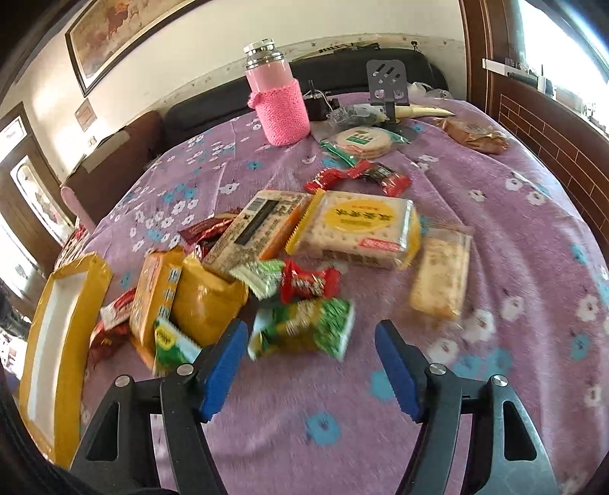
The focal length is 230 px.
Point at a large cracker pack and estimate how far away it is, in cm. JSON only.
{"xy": [358, 229], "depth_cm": 17.6}
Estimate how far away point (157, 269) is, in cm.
15.4
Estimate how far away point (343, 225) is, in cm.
18.2
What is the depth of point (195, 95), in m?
1.233
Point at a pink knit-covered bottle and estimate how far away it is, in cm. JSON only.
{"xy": [280, 109], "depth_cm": 29.6}
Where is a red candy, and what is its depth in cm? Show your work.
Position in the image: (308, 284)
Edge pixels: (281, 279), (338, 289)
Size in the image = sqrt((338 - 281)**2 + (289 - 279)**2) = 58 px
Physical size ~ 4.1 cm
Depth = focal length * physical size / size in the image = 230 * 4.1 / 58 = 16.3 cm
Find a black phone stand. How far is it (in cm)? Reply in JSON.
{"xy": [388, 88], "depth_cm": 25.7}
